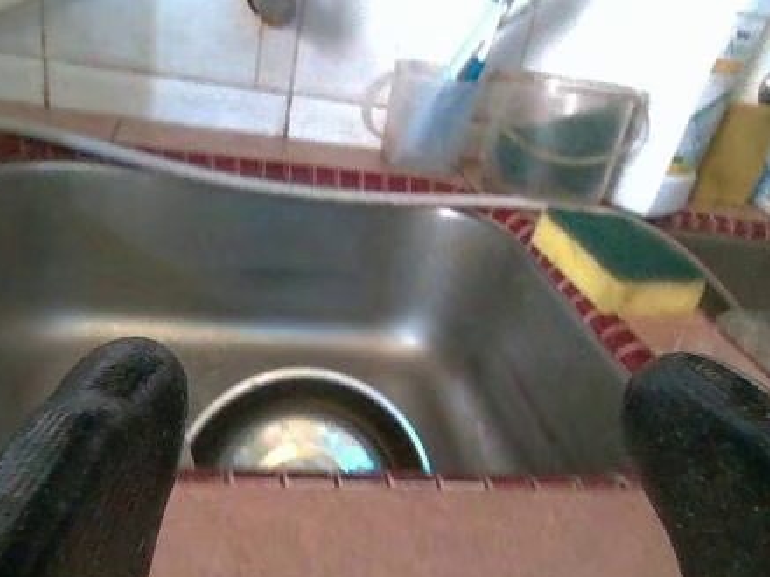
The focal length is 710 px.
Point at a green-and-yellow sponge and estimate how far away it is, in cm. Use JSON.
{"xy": [615, 256], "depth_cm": 43.3}
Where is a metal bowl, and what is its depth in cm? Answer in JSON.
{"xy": [301, 425], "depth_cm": 42.1}
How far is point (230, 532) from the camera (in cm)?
22.7
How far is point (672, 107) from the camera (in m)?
0.542
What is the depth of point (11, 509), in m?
0.063
